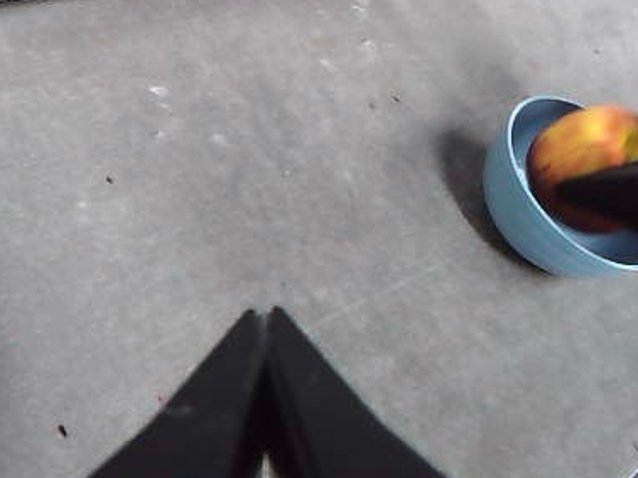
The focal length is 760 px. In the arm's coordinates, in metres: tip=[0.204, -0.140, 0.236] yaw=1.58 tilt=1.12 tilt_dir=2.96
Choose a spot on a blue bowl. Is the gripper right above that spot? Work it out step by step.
Blue bowl: pixel (566, 252)
Where the gripper would land: below the image
Gap right in the image: about 0.246 m
Gap up in the image: about 0.181 m
Image right, in the arm's axes = (cos(yaw), sin(yaw)) = (cos(1.58), sin(1.58)) = (-0.009, 1.000)
Image up, in the arm's axes = (-sin(yaw), cos(yaw)) = (-1.000, -0.009)
Move = gap right * image right + gap up * image up = 0.246 * (-0.009, 1.000) + 0.181 * (-1.000, -0.009) = (-0.183, 0.244) m
Goal = tip + move = (0.204, -0.140) + (-0.183, 0.244) = (0.021, 0.104) m
Length of the move = sqrt((-0.183)^2 + 0.244^2) = 0.305 m
Lined up (within 0.02 m)? 0.305 >= 0.02, so no
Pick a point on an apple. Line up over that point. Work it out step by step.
Apple: pixel (593, 139)
Where the gripper would land: below the image
Gap right in the image: about 0.254 m
Gap up in the image: about 0.238 m
Image right, in the arm's axes = (cos(yaw), sin(yaw)) = (cos(1.58), sin(1.58)) = (-0.009, 1.000)
Image up, in the arm's axes = (-sin(yaw), cos(yaw)) = (-1.000, -0.009)
Move = gap right * image right + gap up * image up = 0.254 * (-0.009, 1.000) + 0.238 * (-1.000, -0.009) = (-0.240, 0.252) m
Goal = tip + move = (0.204, -0.140) + (-0.240, 0.252) = (-0.036, 0.112) m
Length of the move = sqrt((-0.240)^2 + 0.252^2) = 0.348 m
Lined up before moving (within 0.02 m)? 0.348 >= 0.02, so no
